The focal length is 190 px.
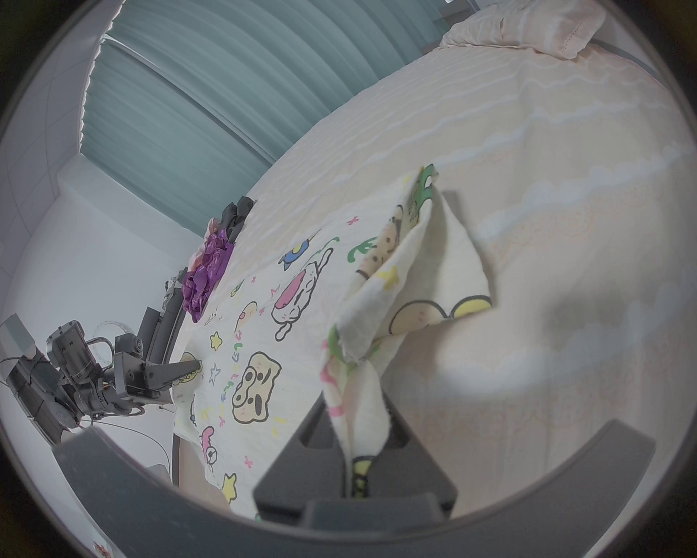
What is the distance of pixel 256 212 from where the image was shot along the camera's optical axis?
537mm

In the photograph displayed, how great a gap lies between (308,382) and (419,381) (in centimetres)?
7.3

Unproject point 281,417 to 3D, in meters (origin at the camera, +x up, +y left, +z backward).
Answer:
(-0.092, 0.044, -0.104)

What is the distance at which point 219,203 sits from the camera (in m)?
1.683

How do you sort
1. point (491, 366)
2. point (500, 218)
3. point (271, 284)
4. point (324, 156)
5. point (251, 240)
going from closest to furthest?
point (491, 366), point (500, 218), point (271, 284), point (324, 156), point (251, 240)

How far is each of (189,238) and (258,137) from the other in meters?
1.648

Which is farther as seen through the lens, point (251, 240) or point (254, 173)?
point (254, 173)

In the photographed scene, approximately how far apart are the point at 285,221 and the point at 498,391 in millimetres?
316

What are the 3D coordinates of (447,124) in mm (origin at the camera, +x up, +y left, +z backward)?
(160, -102, -145)

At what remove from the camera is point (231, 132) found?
1.103 meters

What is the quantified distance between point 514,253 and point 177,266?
9.196 feet

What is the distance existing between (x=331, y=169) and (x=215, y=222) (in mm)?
603

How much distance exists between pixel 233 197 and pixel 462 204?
6.945ft

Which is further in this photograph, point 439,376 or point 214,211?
point 214,211

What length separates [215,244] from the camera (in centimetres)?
49.5

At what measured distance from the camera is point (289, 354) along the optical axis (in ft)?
0.423

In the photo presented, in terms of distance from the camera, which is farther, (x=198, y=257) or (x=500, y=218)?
(x=198, y=257)

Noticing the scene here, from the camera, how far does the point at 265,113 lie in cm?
102.7

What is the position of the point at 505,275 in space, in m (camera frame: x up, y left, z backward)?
(0.002, -0.070, -0.069)

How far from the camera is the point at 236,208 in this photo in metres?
0.630

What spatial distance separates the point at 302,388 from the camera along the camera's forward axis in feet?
0.359

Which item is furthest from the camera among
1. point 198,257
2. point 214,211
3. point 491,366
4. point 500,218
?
point 214,211

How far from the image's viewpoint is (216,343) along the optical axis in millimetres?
219
